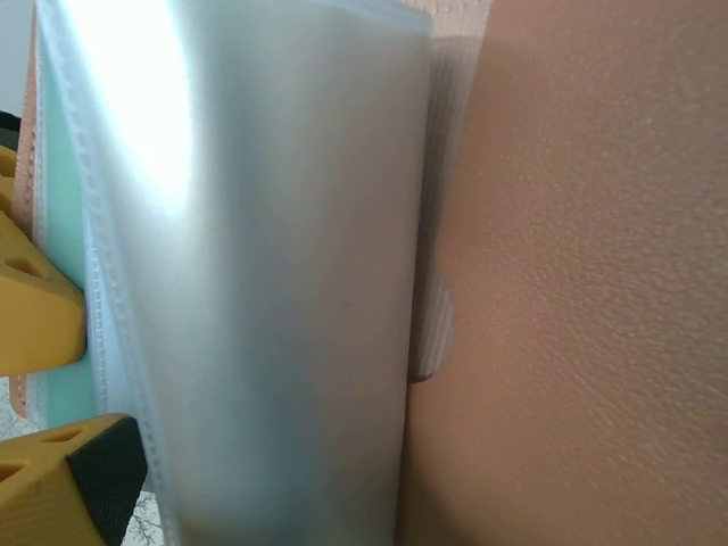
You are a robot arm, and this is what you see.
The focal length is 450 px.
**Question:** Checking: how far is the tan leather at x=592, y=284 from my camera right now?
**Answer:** 6 cm.

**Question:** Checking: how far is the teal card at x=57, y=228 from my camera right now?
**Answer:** 9 cm.

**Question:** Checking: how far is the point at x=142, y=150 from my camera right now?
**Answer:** 6 cm.

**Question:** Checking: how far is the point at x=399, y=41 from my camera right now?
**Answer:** 6 cm.

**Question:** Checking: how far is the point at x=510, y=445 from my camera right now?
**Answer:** 7 cm.

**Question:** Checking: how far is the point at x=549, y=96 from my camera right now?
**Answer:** 6 cm.

